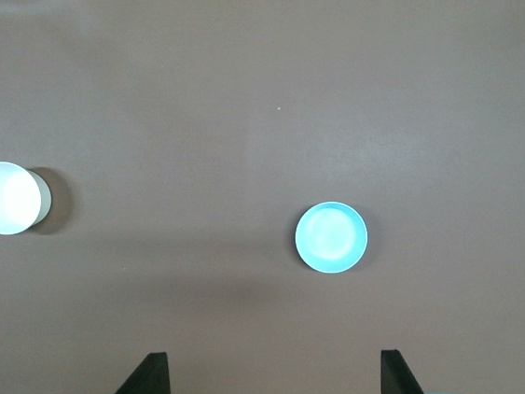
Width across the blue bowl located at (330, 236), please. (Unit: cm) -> 12.4 centimetres
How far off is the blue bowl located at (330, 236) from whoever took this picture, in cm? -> 64.1 centimetres
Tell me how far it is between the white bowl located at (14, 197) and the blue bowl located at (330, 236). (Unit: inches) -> 21.6 inches
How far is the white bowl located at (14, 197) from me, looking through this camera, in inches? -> 24.2 inches
